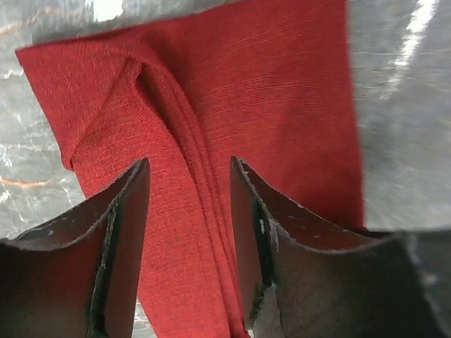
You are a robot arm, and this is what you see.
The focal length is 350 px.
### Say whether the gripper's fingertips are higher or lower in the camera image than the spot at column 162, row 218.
higher

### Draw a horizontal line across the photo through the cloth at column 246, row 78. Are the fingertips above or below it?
below

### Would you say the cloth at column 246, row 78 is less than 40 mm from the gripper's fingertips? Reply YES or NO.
NO

